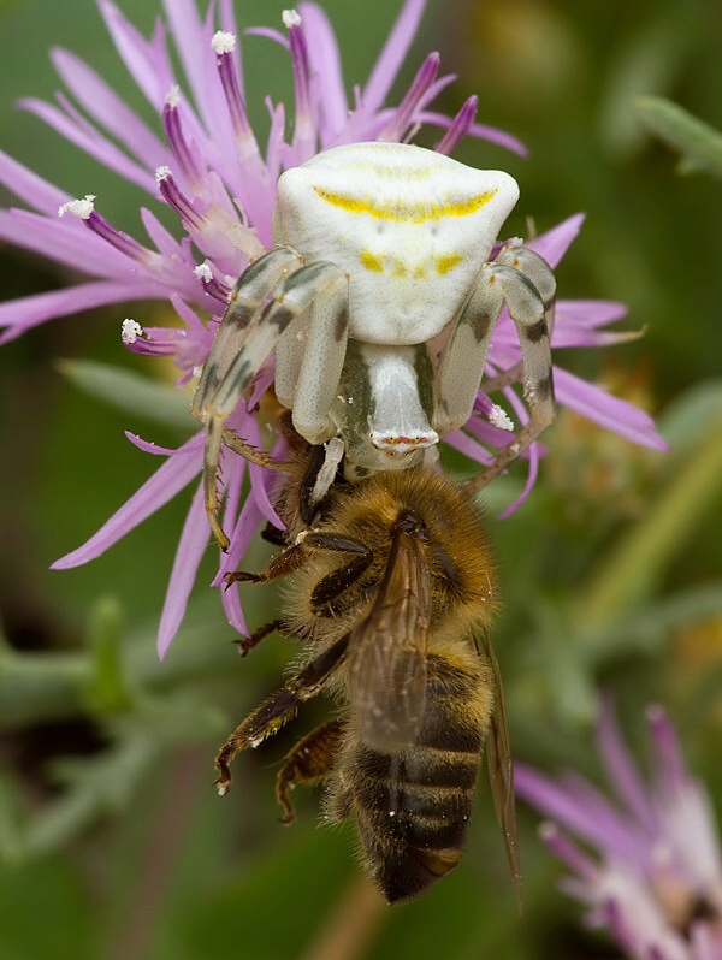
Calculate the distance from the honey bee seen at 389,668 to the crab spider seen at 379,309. 1.0 centimetres
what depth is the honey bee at 6.2 centimetres
